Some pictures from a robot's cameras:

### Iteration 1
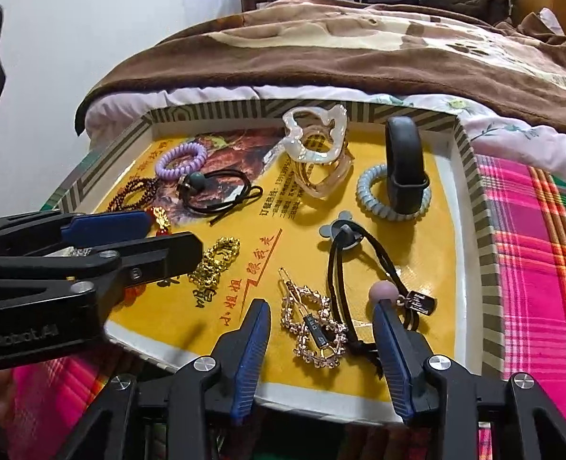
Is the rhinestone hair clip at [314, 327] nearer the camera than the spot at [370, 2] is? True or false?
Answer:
True.

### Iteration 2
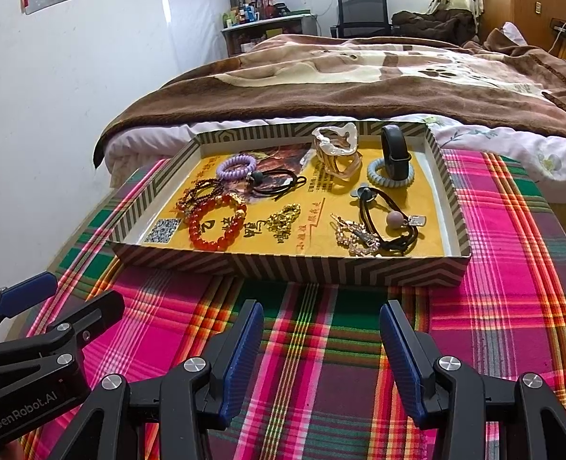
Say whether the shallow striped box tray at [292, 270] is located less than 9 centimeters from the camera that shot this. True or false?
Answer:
False.
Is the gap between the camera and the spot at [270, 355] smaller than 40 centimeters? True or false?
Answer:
True.
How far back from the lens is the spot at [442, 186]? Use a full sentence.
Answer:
The camera is separated from the spot at [442, 186] by 25.3 centimeters.
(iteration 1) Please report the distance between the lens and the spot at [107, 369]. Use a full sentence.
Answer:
The z-distance from the camera to the spot at [107, 369] is 14.3 centimeters.
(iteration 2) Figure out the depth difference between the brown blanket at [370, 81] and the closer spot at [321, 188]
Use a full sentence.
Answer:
Depth-wise, the brown blanket at [370, 81] exceeds the spot at [321, 188] by 44.5 centimeters.
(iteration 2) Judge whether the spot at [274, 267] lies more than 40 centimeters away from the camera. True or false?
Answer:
False.
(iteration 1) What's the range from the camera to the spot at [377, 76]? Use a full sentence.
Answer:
Seen from the camera, the spot at [377, 76] lies at a depth of 45.6 centimeters.
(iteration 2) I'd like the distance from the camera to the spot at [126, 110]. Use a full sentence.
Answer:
From the lens, the spot at [126, 110] is about 75.3 centimeters away.
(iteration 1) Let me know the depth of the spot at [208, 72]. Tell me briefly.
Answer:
The spot at [208, 72] is at a depth of 53.8 centimeters.
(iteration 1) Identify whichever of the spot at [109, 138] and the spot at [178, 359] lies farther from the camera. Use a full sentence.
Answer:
Between the spot at [109, 138] and the spot at [178, 359], the greater distance from the camera belongs to the spot at [109, 138].
